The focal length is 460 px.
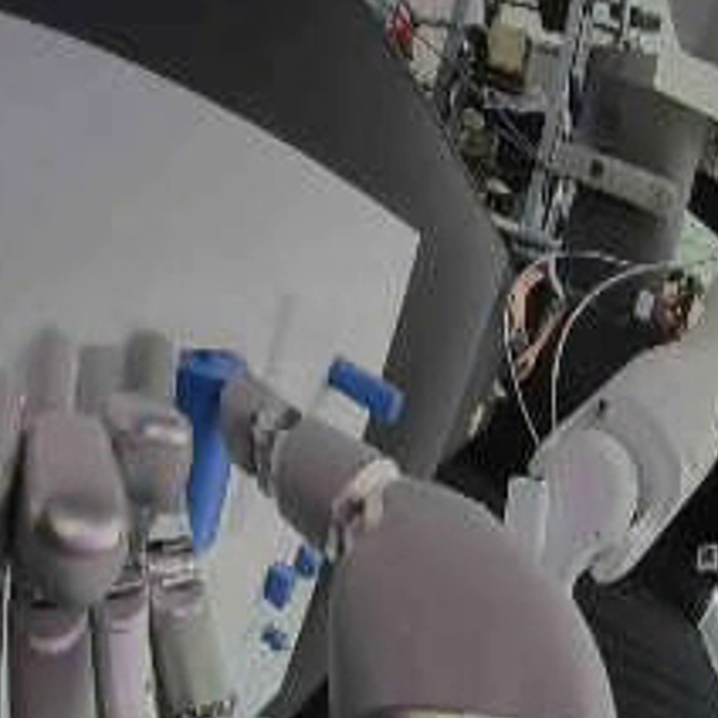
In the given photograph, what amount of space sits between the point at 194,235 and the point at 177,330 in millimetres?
28

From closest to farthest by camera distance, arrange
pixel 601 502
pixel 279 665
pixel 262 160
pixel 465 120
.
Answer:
pixel 262 160, pixel 601 502, pixel 279 665, pixel 465 120

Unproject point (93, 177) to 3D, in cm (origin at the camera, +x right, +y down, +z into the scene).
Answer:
(-7.0, -4.3, 10.9)

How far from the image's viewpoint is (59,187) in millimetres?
100

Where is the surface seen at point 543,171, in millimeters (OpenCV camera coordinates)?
(514, -415, 1212)

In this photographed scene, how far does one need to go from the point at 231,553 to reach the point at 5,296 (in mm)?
175

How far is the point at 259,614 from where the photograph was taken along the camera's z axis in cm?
29.6

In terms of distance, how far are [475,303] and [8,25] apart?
56.7 centimetres

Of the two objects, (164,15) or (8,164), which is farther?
(164,15)

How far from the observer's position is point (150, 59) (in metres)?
0.118

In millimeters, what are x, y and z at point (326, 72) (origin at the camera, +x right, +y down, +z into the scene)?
(-10, -103, 195)

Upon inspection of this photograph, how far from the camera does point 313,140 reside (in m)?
0.201

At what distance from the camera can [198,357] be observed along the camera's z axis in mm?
142

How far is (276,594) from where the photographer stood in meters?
0.268

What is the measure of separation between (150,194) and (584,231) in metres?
1.374

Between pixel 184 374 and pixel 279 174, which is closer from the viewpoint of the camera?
pixel 184 374

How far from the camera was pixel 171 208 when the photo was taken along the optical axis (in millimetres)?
137

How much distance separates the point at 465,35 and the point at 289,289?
133.7 cm

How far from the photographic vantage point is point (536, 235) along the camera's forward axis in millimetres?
1200

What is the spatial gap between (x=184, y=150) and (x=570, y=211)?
1389 mm

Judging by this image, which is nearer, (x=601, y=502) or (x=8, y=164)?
(x=8, y=164)

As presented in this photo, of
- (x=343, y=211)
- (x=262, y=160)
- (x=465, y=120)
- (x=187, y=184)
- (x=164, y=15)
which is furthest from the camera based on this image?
(x=465, y=120)

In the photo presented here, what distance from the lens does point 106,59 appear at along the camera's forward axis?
0.102m
